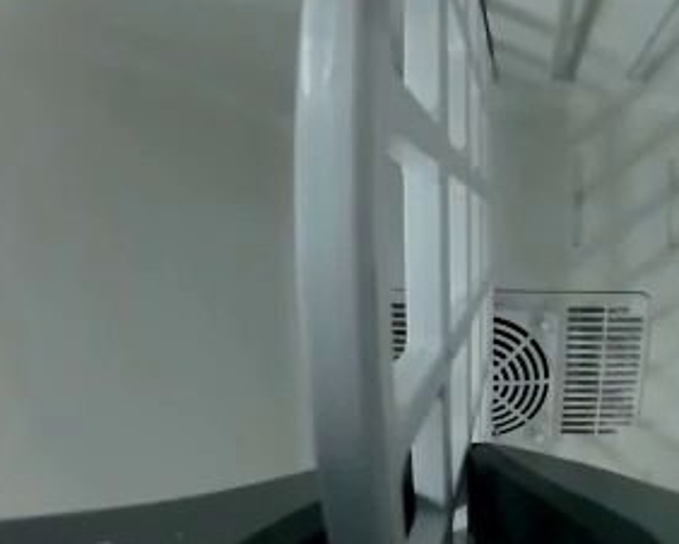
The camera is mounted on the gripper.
In the actual world, point (581,282) is how far from the fan grille at (528,369), in millimeters? A rough figure will do.

I'd say 65 millimeters.

